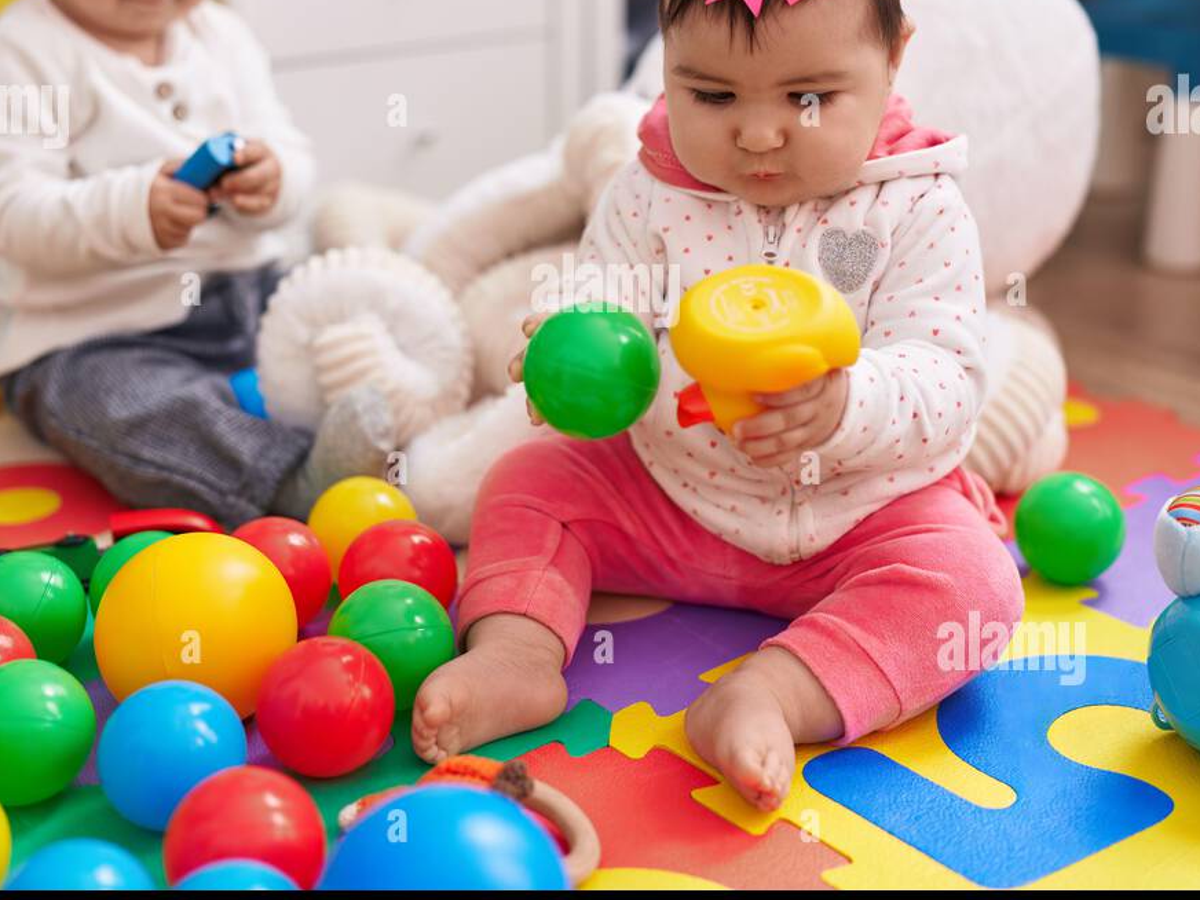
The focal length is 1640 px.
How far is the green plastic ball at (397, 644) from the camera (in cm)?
106.4
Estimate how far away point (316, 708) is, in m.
0.975
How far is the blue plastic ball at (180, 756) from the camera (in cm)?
93.1
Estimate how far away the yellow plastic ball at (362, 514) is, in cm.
126.9
